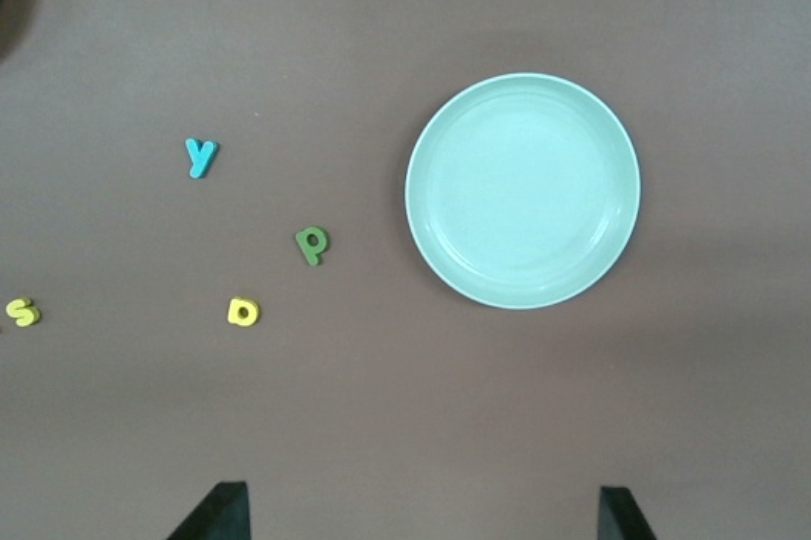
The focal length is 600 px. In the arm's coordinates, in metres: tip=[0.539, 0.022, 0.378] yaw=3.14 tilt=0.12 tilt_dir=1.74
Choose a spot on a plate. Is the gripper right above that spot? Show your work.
Plate: at (523, 181)
Going straight down, the gripper lands at: (442, 253)
Offset right in the image ≈ 0.072 m
Offset up in the image ≈ 0.060 m
Image right, in the arm's axes = (cos(yaw), sin(yaw)) = (cos(3.14), sin(3.14)) = (-1.000, 0.002)
Image up, in the arm's axes = (-sin(yaw), cos(yaw)) = (-0.002, -1.000)
Move = offset right × image right + offset up × image up = 0.072 × (-1.000, 0.002) + 0.060 × (-0.002, -1.000) = (-0.072, -0.060) m
New position = tip + move = (0.539, 0.022) + (-0.072, -0.060) = (0.467, -0.038) m
Length of the move = √((-0.072)² + (-0.060)²) = 0.094 m
Lined up (within 0.02 m)? 0.094 ≥ 0.02, so no
